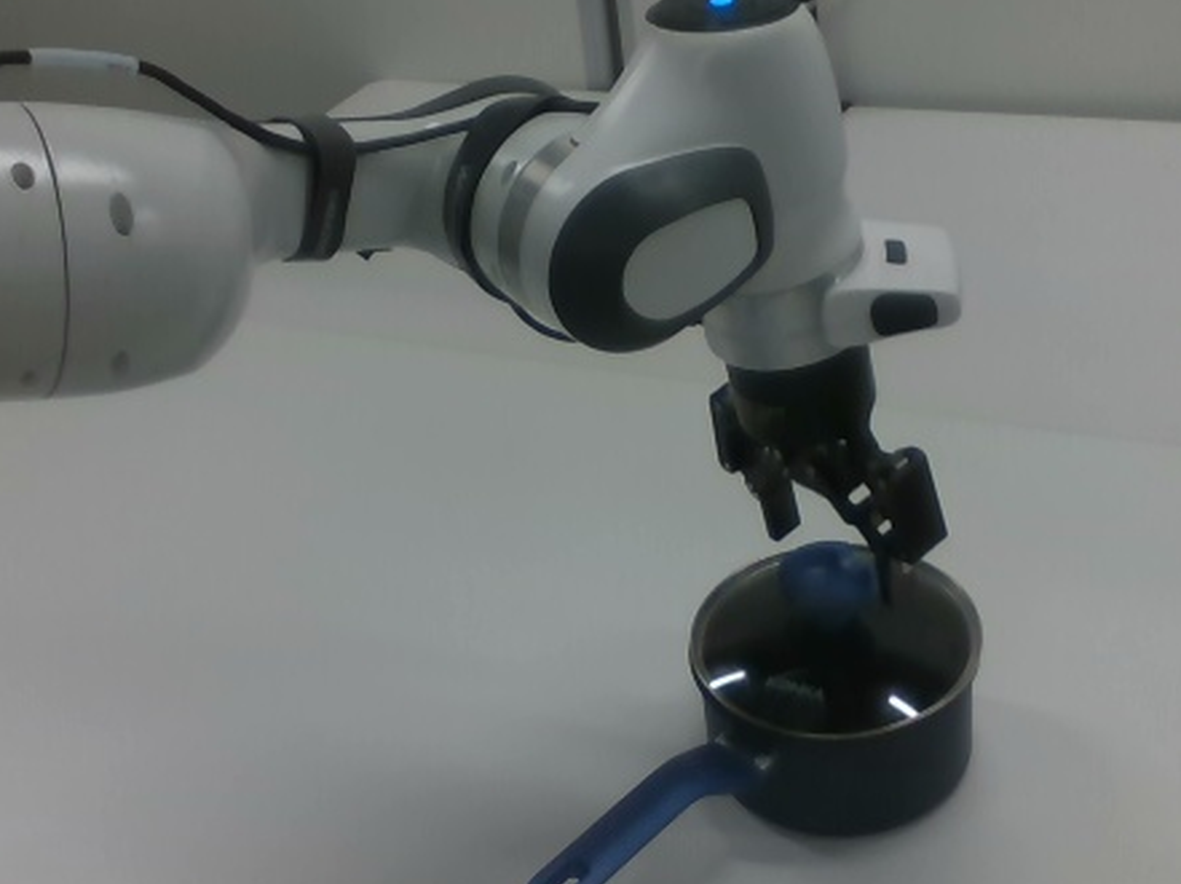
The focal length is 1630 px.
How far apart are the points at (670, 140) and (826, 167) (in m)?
0.09
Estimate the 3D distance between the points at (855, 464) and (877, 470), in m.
0.01
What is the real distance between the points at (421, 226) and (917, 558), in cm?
30.6
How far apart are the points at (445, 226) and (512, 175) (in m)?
0.06
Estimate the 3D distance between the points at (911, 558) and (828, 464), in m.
0.07
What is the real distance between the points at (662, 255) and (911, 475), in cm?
20.6
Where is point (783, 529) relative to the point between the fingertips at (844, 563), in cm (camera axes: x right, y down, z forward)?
-3.2, -1.9, 2.5
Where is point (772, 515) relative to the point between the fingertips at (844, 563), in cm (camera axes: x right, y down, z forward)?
-4.0, -2.7, 1.5
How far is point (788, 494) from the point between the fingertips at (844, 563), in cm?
5.2
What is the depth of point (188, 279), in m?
0.59
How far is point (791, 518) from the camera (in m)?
0.96
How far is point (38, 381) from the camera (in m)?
0.59
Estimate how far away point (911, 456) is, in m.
0.83
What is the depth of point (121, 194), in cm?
57.6
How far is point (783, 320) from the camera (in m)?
0.78
